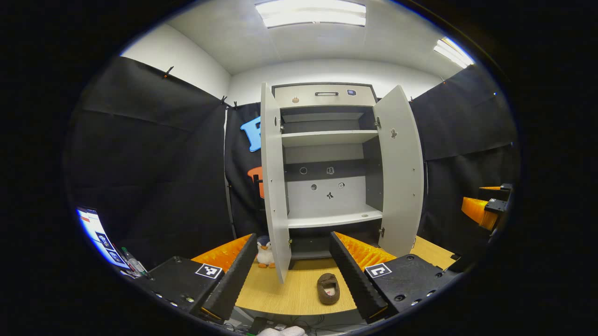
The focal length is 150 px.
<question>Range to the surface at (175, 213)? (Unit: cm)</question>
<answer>61.7 centimetres</answer>
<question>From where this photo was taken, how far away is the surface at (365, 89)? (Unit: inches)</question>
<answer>24.5 inches</answer>
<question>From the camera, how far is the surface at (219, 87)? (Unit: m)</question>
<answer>1.479 metres</answer>
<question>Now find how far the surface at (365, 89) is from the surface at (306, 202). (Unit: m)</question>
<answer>0.812 metres</answer>
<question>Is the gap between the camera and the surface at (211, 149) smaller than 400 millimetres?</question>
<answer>nope</answer>
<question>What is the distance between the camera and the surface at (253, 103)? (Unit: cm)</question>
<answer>122.5 centimetres</answer>
